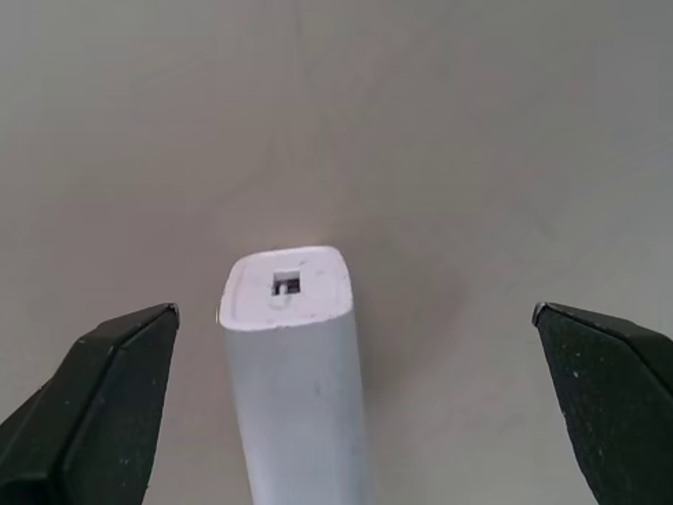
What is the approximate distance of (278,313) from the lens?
99 mm

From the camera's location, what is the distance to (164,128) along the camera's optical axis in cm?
11.2

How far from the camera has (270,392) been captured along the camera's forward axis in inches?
3.89

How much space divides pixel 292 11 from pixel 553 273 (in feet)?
0.268

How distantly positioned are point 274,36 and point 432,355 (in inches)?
3.12

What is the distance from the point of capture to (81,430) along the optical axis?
61 mm

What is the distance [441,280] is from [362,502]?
5.2 centimetres

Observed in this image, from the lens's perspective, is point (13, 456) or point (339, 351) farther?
point (339, 351)

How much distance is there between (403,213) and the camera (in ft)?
0.401

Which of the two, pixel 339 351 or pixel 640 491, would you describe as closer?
pixel 640 491

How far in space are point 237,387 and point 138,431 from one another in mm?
25

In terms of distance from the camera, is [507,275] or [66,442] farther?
[507,275]

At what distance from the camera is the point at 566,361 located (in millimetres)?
96

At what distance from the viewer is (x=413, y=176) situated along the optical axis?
0.393 ft

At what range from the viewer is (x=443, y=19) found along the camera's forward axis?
0.110 meters

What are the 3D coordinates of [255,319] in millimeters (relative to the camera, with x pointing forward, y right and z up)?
(97, -15, -12)

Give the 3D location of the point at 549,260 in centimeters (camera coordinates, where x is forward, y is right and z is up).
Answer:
(12.8, 4.9, -0.2)

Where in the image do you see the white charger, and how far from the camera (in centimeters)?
(293, 392), 9.9 centimeters
